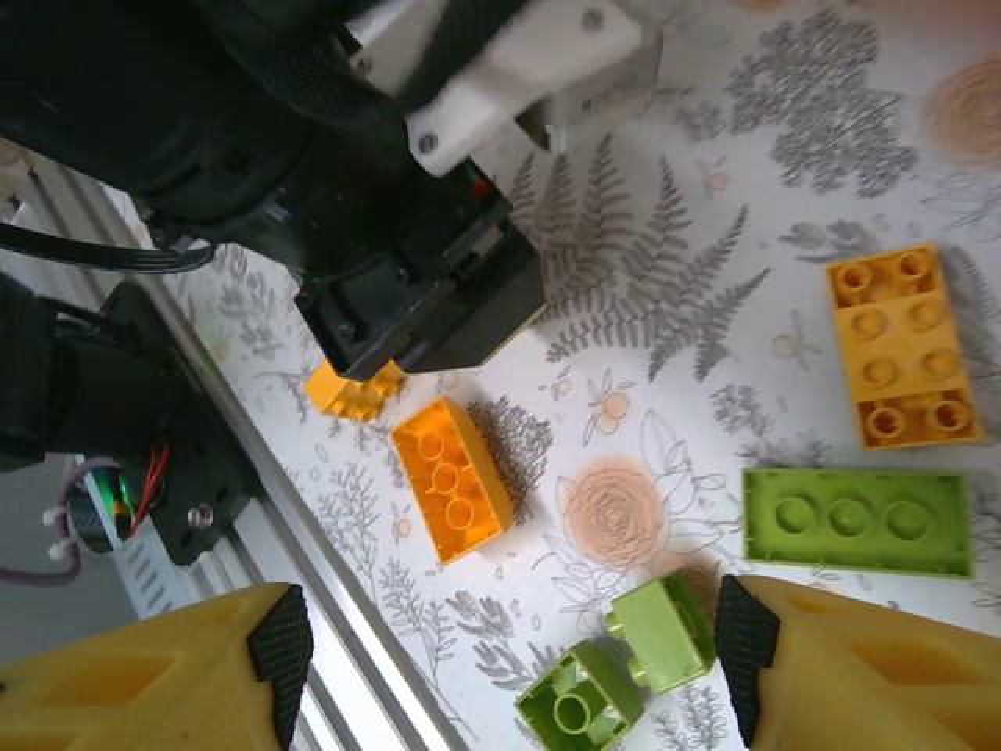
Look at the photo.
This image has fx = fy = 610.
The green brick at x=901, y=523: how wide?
0.031 meters
